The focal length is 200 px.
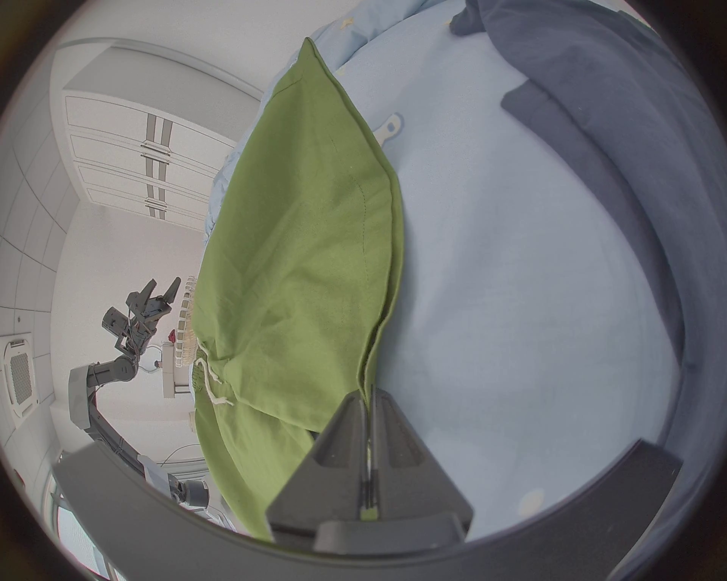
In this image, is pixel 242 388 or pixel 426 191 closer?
pixel 426 191

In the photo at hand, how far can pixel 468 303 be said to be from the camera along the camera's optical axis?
0.075 m

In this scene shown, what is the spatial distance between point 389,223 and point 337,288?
0.164 feet

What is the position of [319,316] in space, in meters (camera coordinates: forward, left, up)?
(0.125, 0.028, -0.017)

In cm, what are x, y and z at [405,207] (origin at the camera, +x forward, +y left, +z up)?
(10.3, -2.4, 4.7)

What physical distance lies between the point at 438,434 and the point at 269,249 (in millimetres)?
175

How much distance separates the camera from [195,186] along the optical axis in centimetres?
115.4

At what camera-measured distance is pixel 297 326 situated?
143 millimetres

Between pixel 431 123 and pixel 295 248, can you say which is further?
pixel 295 248

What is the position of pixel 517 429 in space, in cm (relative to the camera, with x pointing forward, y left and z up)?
(5.2, -5.9, -5.3)

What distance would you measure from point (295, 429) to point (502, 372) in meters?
0.143

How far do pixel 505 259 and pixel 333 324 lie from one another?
9.5 cm

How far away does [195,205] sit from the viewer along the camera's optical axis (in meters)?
1.378

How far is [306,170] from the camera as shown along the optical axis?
122 millimetres

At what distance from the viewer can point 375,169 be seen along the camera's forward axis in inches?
4.29

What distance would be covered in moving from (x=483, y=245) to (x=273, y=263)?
6.18 inches

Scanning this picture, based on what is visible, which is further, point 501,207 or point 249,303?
point 249,303

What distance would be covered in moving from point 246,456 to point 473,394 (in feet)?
0.772

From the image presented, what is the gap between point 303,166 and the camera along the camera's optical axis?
12.1 cm

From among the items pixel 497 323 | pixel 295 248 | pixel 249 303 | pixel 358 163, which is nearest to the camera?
pixel 497 323

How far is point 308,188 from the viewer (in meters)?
0.128

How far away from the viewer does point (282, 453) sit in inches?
4.94

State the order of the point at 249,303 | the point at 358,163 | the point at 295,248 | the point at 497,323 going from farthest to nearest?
the point at 249,303, the point at 295,248, the point at 358,163, the point at 497,323
